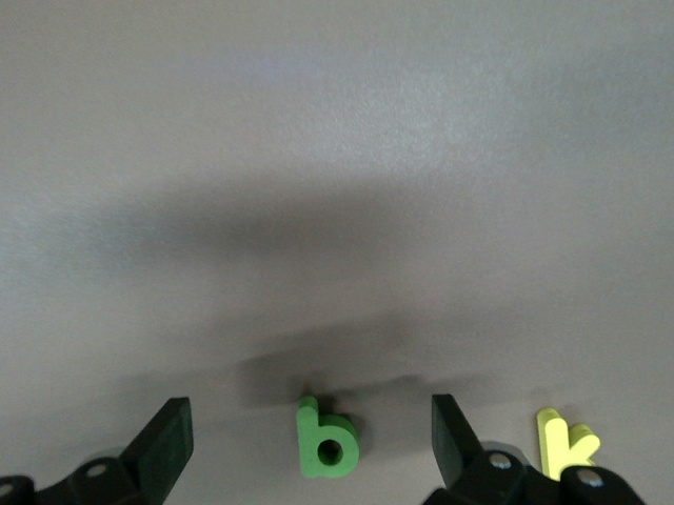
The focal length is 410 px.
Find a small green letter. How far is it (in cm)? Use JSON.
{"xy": [329, 439], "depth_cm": 17.2}
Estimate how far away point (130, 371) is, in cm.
16.7
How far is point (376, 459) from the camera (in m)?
0.172
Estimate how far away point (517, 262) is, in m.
0.155
